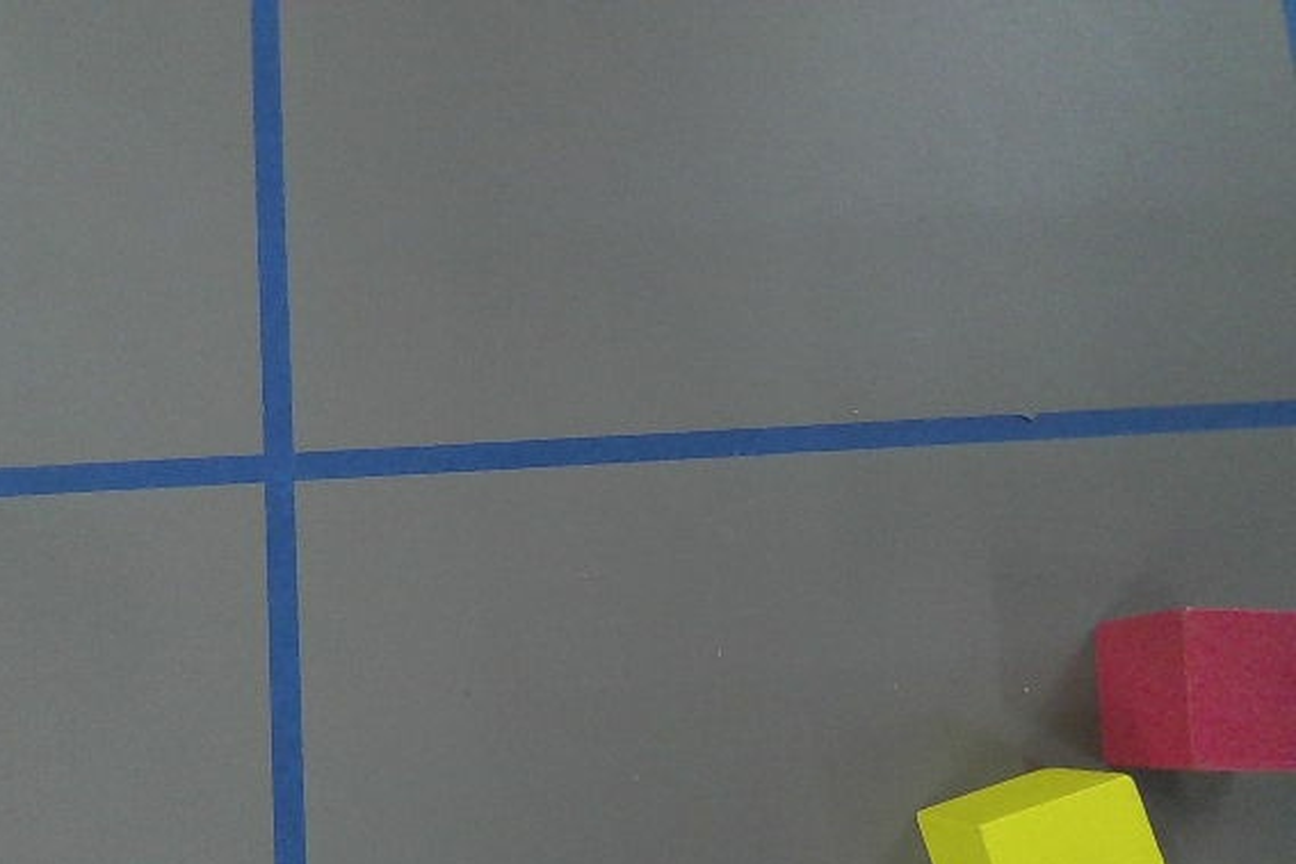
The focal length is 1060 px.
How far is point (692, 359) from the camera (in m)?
0.379
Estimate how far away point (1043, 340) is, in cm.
38.8
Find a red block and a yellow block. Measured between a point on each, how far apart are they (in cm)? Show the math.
Red block: at (1196, 682), depth ≈ 32.3 cm
Yellow block: at (1046, 856), depth ≈ 31.6 cm
Gap in the image plane ≈ 7.1 cm
Depth gap = 32.3 - 31.6 = 0.7 cm
Straight-line distance = sqrt(gap in the image plane^2 + depth gap^2) = sqrt(7.1^2 + 0.7^2) = 7.1 cm
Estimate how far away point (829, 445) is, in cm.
37.8
